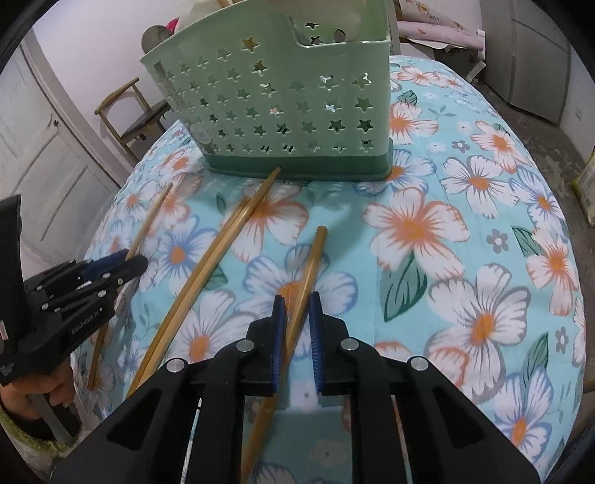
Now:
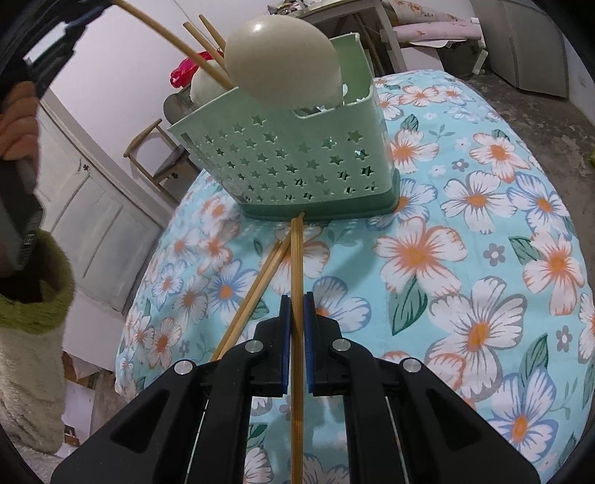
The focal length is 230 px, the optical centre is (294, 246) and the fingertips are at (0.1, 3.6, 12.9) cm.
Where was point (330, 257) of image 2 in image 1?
[309, 221]
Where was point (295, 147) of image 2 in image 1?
[286, 83]
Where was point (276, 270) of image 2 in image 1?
[240, 232]
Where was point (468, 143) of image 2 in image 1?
[470, 127]
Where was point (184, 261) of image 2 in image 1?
[133, 217]
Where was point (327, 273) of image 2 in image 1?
[304, 240]
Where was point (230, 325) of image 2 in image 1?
[179, 296]
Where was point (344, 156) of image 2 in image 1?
[343, 102]
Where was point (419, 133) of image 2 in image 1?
[417, 108]
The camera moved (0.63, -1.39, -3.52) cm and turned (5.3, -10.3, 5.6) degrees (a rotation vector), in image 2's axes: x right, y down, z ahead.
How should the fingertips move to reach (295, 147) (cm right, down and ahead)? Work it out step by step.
In image 1: (286, 83)
Lens distortion: too large to triangulate
Depth ≈ 15.1 cm
Right of the camera ≈ 0.1 cm
Down from the camera ≈ -6.9 cm
From the fingertips = (right, down, depth) - fingertips = (0.1, -6.9, 15.1) - (0.1, 3.6, 12.9) = (0.0, -10.5, 2.2) cm
Between the fingers? no
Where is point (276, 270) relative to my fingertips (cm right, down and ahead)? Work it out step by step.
In image 1: (240, 232)
Lens distortion: too large to triangulate
Depth ≈ 20.0 cm
Right of the camera = (x - centre x) × depth / focal length = (276 - 294) × 20.0 / 230 = -1.6 cm
Down from the camera = (y - centre y) × depth / focal length = (270 - 246) × 20.0 / 230 = 2.1 cm
From the fingertips = (right, down, depth) - fingertips = (-1.6, 2.1, 20.0) - (0.1, 3.6, 12.9) = (-1.7, -1.5, 7.1) cm
Between the fingers? no
